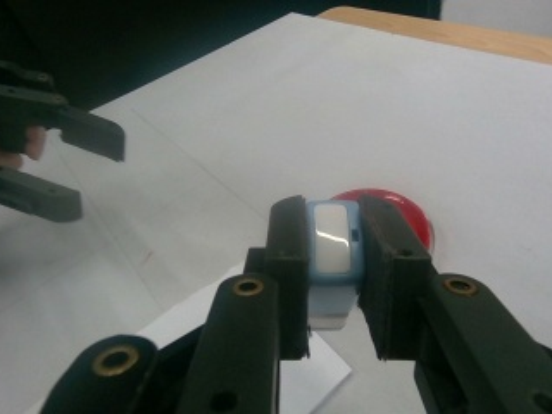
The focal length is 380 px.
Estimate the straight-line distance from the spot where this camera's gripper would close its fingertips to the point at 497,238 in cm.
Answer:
15.8

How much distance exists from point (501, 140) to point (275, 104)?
0.214m

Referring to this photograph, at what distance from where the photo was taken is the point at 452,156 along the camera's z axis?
275 mm

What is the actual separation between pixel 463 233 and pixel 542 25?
63.89 inches

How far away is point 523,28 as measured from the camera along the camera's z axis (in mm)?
1419

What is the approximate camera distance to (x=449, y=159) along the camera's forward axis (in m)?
0.273

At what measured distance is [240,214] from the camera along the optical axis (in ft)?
0.933

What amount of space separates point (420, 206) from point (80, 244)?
26.0 cm

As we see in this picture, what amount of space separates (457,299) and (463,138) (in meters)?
0.259

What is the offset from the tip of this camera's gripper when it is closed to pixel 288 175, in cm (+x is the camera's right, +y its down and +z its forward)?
(-0.5, -3.2, 19.2)

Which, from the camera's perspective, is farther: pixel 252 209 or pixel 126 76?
pixel 126 76

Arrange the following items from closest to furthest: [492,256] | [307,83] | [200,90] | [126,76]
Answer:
[492,256], [307,83], [200,90], [126,76]

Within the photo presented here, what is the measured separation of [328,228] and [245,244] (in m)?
0.175

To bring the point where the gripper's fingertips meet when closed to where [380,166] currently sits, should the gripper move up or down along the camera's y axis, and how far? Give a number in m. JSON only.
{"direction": "up", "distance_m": 0.038}

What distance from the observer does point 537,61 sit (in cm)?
36.9

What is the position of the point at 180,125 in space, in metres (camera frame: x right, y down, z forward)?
(-0.101, -0.087, 0.404)

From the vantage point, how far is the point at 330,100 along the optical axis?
37.0cm

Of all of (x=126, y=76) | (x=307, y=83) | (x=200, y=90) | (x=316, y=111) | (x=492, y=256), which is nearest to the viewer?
(x=492, y=256)

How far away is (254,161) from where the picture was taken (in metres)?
0.328

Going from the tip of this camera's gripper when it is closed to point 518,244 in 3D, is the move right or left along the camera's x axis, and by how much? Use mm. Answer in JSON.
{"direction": "right", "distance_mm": 127}

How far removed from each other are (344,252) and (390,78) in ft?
1.098

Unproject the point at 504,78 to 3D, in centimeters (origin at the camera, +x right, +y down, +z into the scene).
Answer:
(21.0, -11.8, 33.1)

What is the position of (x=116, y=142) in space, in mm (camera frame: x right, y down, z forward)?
(-100, -41, 241)

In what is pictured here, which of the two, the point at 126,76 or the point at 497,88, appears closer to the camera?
the point at 497,88

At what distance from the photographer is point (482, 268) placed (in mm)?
206

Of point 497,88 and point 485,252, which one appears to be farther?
point 497,88

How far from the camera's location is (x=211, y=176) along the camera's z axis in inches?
12.85
